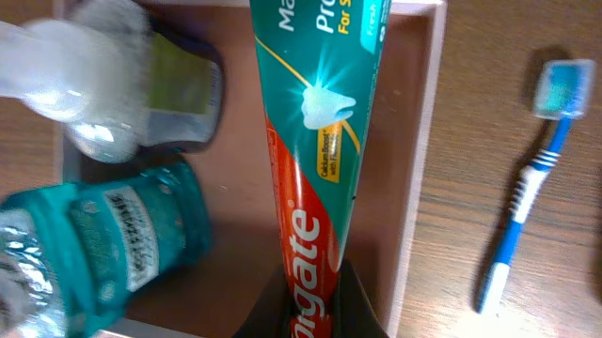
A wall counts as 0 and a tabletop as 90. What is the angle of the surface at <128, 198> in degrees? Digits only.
3
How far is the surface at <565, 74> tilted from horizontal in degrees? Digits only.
25
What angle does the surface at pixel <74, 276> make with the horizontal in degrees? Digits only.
71
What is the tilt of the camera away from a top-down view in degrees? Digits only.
12
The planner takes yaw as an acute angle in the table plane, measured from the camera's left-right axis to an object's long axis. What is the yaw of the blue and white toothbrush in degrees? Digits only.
80
